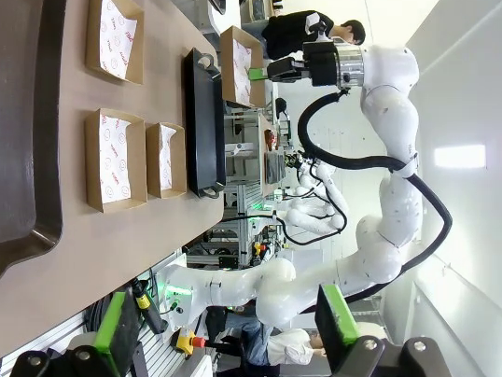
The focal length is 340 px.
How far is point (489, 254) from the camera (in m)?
1.98
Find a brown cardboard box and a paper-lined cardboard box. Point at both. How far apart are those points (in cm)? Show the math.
Brown cardboard box: at (153, 132), depth ~ 62.2 cm
Paper-lined cardboard box: at (131, 165), depth ~ 56.0 cm
Gap across the image ~ 7.0 cm
Depth gap = 62.2 - 56.0 = 6.2 cm
Straight-line distance = sqrt(gap across the image**2 + depth gap**2) = sqrt(7.0**2 + 6.2**2) = 9.4 cm
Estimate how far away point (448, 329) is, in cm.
250.7
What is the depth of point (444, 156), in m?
2.88
